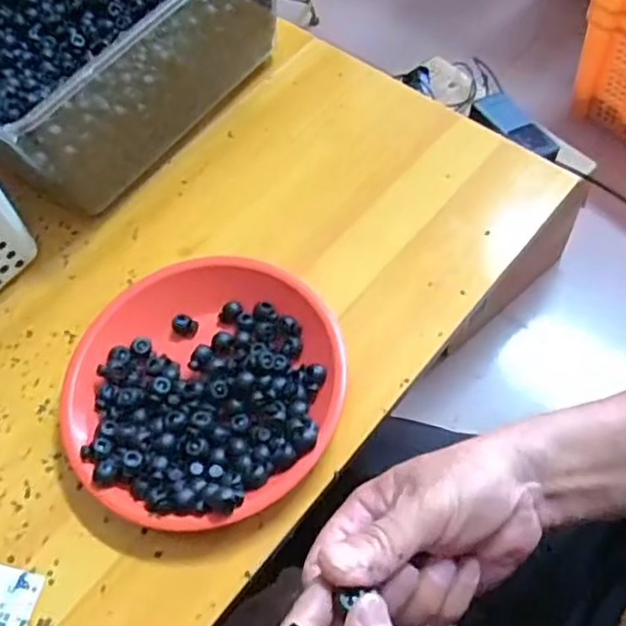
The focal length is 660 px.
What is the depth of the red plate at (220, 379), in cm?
46.9
